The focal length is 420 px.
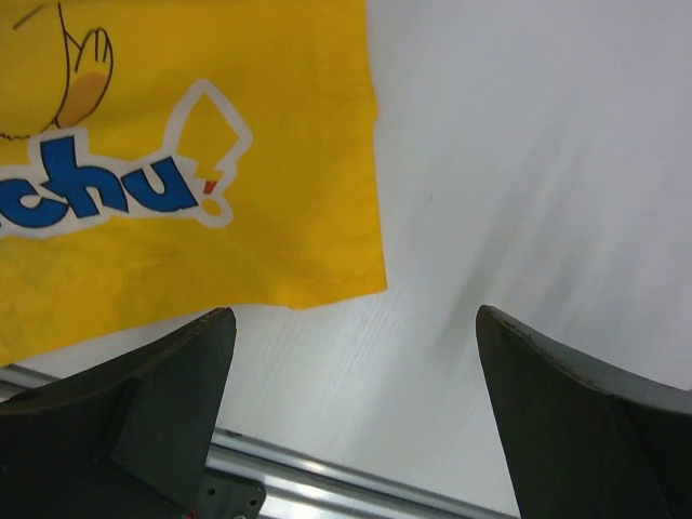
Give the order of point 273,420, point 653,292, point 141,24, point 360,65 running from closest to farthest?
point 141,24, point 360,65, point 273,420, point 653,292

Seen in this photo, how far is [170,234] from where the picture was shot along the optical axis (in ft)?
1.130

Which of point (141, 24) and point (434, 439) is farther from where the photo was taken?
point (434, 439)

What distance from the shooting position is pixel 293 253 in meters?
0.375

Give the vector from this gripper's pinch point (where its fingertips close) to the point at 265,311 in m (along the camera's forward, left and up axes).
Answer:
(0.228, 0.078, -0.027)

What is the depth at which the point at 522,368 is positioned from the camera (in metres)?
0.107

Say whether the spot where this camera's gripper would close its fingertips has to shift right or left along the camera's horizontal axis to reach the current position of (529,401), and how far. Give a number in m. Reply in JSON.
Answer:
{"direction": "right", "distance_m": 0.043}

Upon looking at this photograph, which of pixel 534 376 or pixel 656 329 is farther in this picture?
pixel 656 329

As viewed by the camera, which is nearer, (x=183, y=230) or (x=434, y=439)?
(x=183, y=230)

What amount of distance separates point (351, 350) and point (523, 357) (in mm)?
308

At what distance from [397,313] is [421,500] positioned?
213mm

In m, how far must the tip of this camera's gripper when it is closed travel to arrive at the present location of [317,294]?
0.240

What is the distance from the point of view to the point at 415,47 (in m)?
0.382

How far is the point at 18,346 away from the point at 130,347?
0.258 feet

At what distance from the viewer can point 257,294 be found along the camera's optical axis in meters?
0.372

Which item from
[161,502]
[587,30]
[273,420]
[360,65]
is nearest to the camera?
[161,502]

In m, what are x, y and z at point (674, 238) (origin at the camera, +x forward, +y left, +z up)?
(0.498, -0.385, 0.026)

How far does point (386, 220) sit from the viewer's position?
39.6 centimetres

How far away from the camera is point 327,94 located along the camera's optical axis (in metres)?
0.364

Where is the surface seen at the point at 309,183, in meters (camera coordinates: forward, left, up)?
(0.371, 0.037, 0.067)

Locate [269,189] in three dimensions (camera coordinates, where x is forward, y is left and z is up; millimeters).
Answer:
(362, 70, 60)

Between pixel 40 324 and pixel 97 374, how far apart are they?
30.9 cm

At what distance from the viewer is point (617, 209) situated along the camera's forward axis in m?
0.470

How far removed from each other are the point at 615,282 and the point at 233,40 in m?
0.470

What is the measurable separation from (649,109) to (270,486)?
1.848ft

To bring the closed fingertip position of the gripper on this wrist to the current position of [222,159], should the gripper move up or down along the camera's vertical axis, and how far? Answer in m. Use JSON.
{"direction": "up", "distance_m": 0.102}

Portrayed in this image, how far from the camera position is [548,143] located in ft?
1.423
